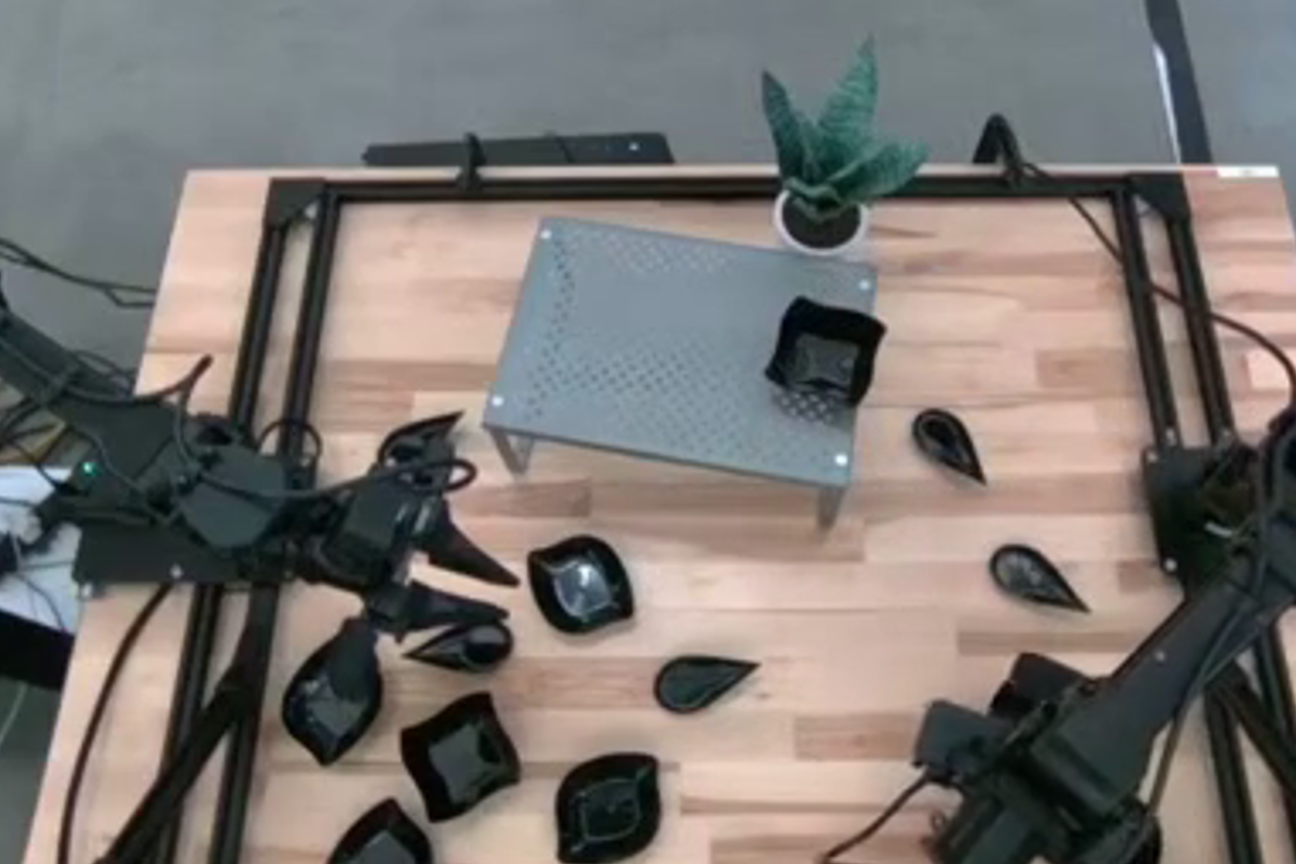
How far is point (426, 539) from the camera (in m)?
0.778
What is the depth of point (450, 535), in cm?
76.8
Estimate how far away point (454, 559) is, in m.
0.780
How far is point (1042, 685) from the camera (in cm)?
86.4
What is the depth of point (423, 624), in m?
0.761
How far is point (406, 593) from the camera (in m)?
0.727
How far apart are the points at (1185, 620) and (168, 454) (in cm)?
66.8
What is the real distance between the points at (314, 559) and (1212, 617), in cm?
57.5
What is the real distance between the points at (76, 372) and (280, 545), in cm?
18.7
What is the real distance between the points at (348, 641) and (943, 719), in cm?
44.9
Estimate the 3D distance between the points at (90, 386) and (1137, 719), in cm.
72.3
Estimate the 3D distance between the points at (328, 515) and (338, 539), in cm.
5.5
